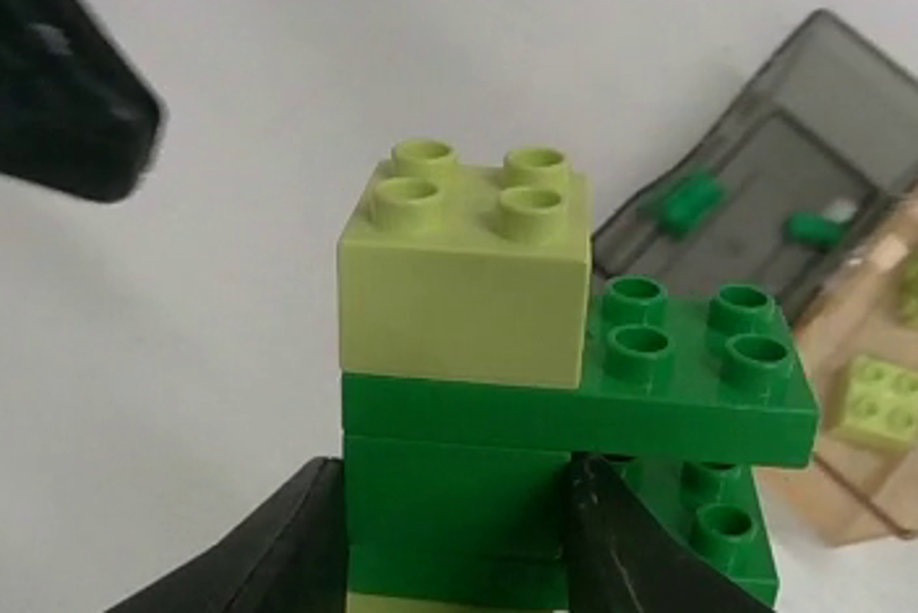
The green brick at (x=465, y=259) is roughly 1.2 in across.
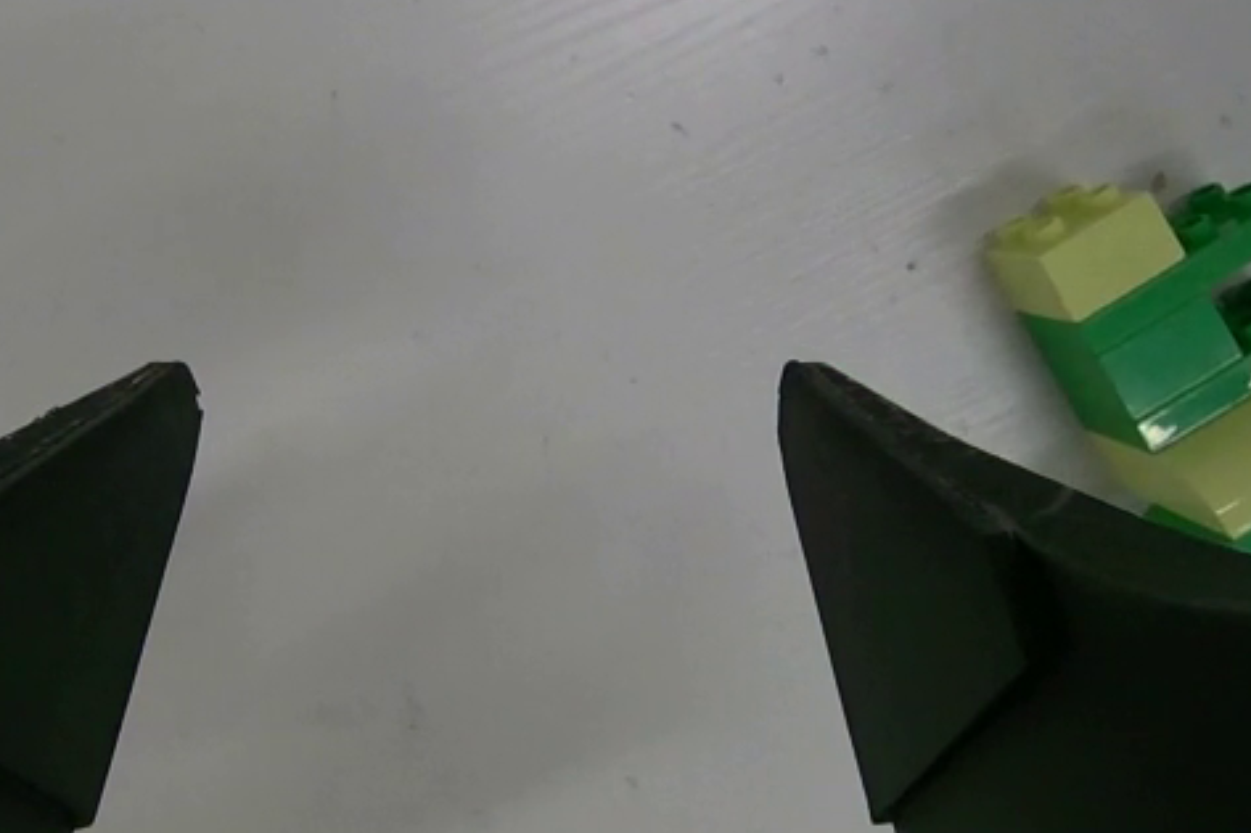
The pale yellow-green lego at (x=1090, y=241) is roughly 1.6 in across.
